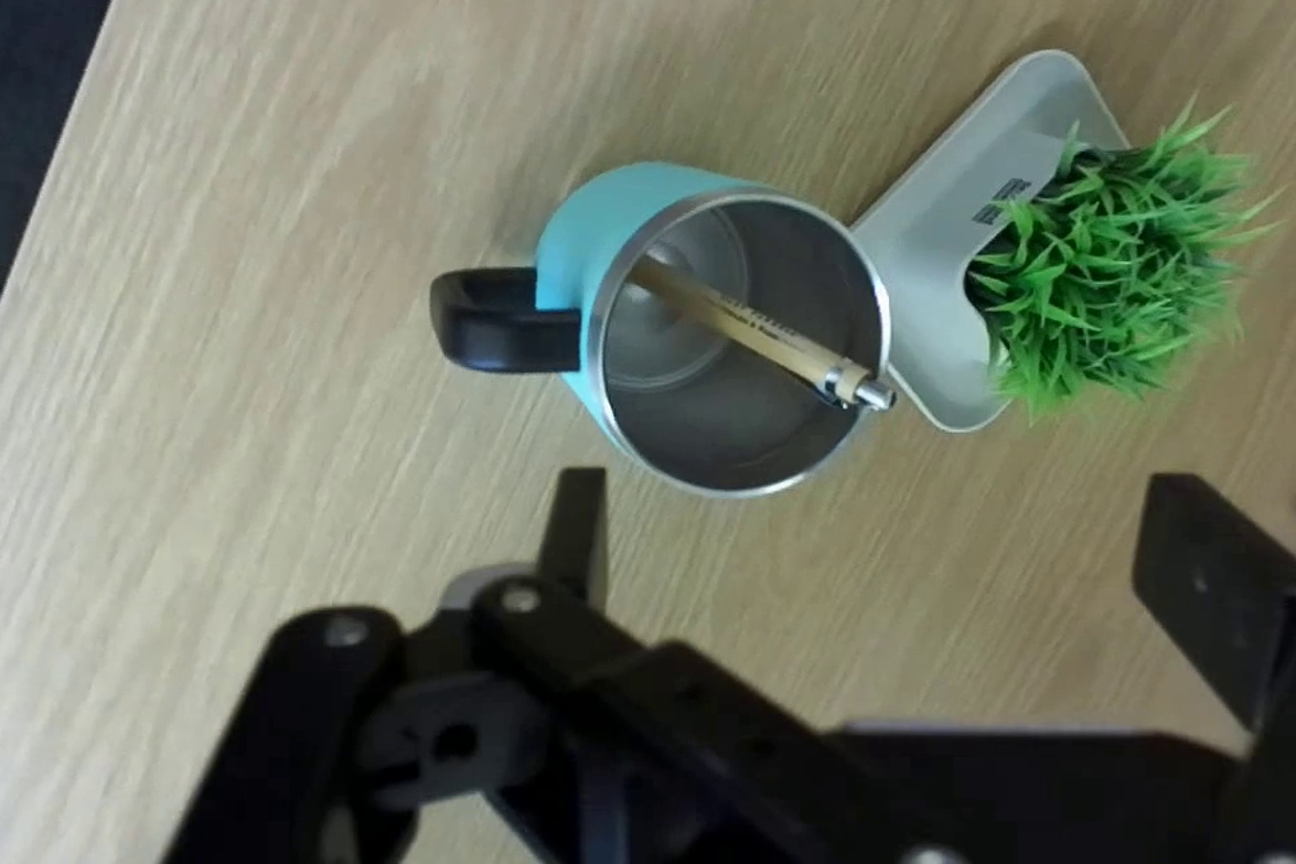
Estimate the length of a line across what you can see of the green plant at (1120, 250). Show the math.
True span ~ 8.8 cm
Edge pixels: (1087, 149), (1163, 382)
Span in pixels = sqrt((1163 - 1087)**2 + (382 - 149)**2) = 245 px
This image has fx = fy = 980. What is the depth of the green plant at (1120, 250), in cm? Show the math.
Depth = focal length * true span / span in pixels = 980 * 8.8 / 245 = 35.2 cm
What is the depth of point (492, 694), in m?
0.11
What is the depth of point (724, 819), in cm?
7.9
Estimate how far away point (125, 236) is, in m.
0.31
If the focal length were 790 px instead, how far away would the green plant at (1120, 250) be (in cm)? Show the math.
Depth = focal length * true span / span in pixels = 790 * 8.8 / 245 = 28.4 cm
